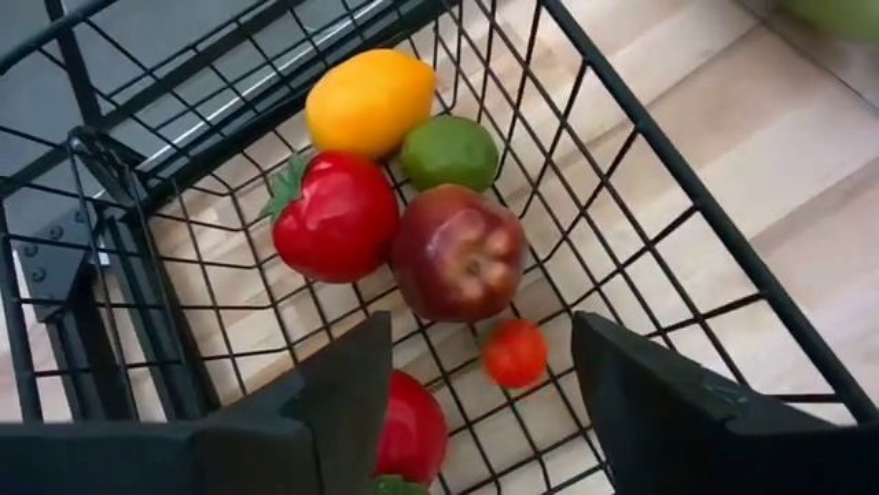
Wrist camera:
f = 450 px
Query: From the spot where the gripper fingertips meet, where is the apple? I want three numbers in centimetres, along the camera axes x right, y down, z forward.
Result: -0.4, -1.8, 7.3
